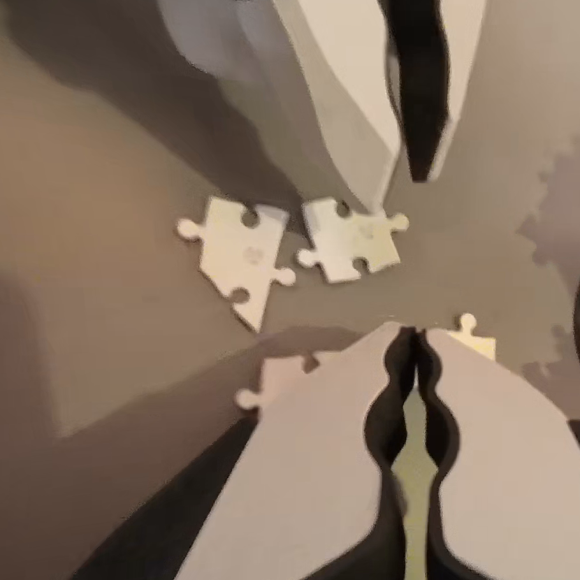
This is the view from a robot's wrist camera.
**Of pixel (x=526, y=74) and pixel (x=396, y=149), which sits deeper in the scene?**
pixel (x=526, y=74)

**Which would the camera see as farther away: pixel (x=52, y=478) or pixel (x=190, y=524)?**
pixel (x=52, y=478)

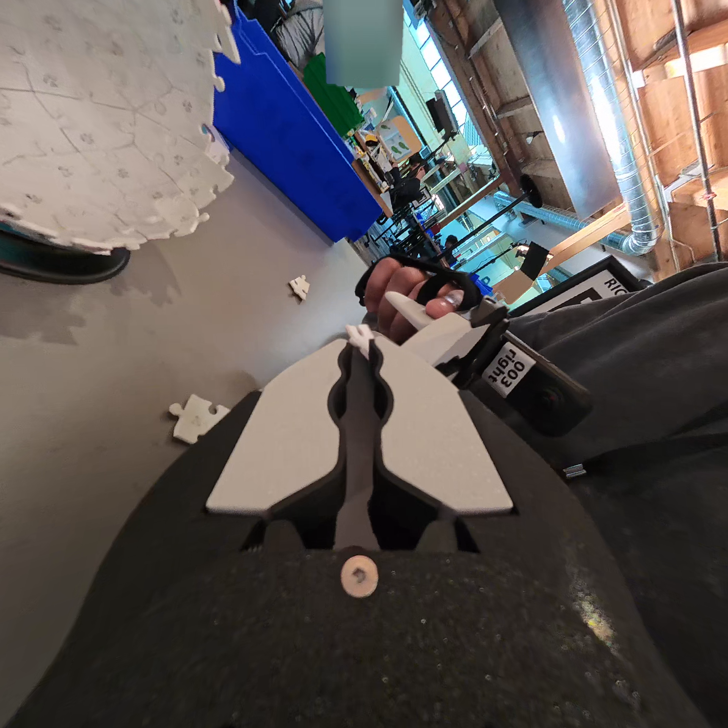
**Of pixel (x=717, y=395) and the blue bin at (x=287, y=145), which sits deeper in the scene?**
the blue bin at (x=287, y=145)

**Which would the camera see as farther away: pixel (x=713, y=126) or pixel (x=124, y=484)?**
pixel (x=713, y=126)

